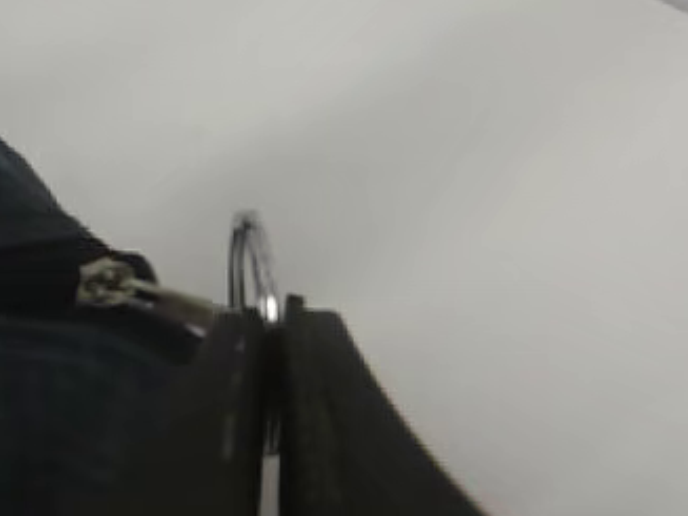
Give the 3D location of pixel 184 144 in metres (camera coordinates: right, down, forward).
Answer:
(-0.062, -0.044, 0.396)

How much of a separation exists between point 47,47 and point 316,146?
0.458ft

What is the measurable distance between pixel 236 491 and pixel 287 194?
295 mm

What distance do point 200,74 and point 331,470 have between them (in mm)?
355

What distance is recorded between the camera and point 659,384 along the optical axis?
313mm

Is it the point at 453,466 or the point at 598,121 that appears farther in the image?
the point at 598,121

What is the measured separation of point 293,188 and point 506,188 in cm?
7.6

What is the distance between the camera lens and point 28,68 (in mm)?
431

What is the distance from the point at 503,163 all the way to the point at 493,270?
52mm

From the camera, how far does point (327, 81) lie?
0.414 metres

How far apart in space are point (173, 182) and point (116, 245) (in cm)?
3.4

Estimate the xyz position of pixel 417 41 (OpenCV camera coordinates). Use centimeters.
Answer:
(3.1, -9.1, 42.7)

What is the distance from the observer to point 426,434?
305mm

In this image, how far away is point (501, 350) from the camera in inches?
12.71

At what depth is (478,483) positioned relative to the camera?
29.4 centimetres

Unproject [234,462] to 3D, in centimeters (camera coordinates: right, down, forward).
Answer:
(-0.9, 1.6, 8.5)

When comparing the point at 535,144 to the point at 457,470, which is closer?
the point at 457,470

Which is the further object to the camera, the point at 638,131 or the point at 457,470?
the point at 638,131

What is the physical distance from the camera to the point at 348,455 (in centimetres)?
8.7

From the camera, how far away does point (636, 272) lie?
1.120 ft

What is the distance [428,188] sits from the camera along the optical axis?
1.217 feet
